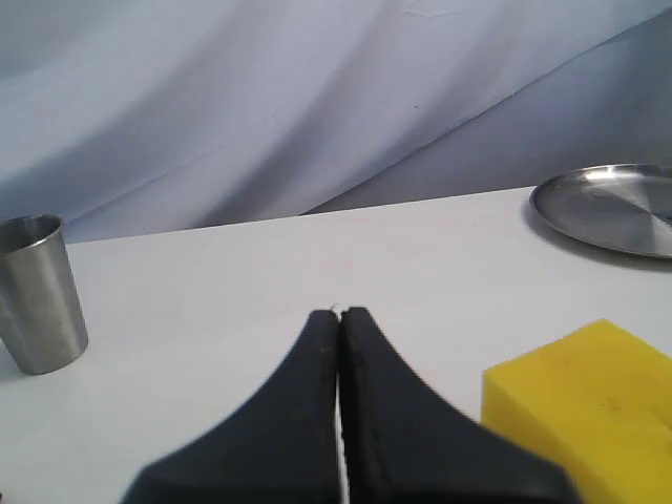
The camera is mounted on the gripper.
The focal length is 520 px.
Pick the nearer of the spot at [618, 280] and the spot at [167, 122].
Closer: the spot at [618, 280]
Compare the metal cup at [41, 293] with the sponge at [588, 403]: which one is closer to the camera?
The sponge.
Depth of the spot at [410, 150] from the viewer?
It's about 90.8 cm away.
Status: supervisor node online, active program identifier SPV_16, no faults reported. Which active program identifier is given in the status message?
The active program identifier is SPV_16.
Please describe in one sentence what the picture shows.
A dark gripper extends over a white table that holds a silver cup on the left, a yellow block-like object at the lower right and a round, shiny grey dish at the back right, with a pale cloth-like backdrop behind.
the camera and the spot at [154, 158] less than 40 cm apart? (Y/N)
N
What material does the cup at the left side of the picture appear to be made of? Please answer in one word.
Metal
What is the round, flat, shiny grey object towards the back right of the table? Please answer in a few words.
A metal plate or tray
